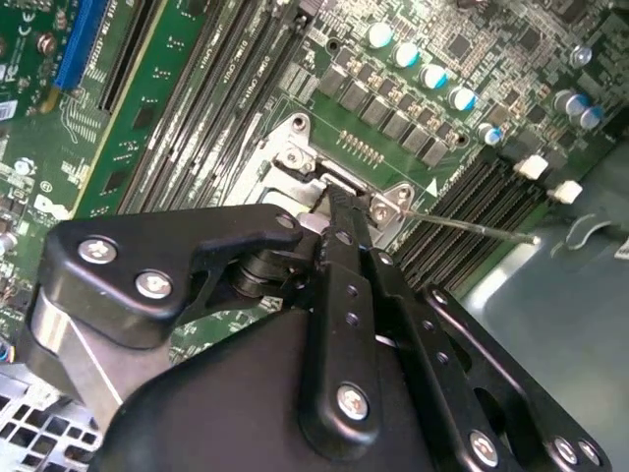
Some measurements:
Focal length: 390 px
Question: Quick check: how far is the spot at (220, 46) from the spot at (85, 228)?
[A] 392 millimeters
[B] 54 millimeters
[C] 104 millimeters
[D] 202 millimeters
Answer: [C] 104 millimeters

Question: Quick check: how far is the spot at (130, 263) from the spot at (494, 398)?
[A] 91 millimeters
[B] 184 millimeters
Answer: [A] 91 millimeters

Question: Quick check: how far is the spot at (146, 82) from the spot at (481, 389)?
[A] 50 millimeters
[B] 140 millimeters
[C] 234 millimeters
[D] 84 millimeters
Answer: [B] 140 millimeters

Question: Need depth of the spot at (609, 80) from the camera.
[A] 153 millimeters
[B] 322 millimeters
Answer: [A] 153 millimeters

